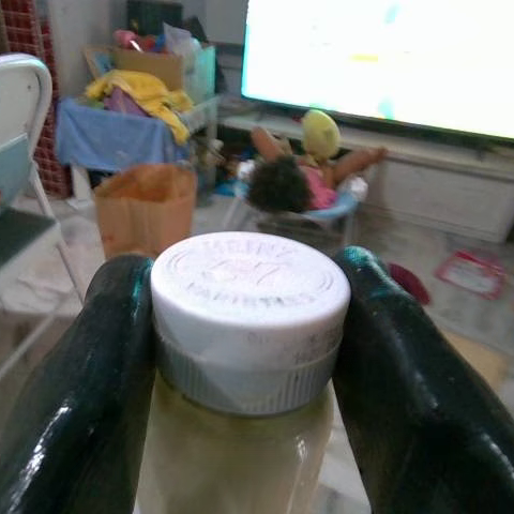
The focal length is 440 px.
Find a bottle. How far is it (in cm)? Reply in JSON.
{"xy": [251, 305], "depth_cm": 6.9}
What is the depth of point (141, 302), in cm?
7.6
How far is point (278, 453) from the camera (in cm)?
8.1
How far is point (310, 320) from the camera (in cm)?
6.7
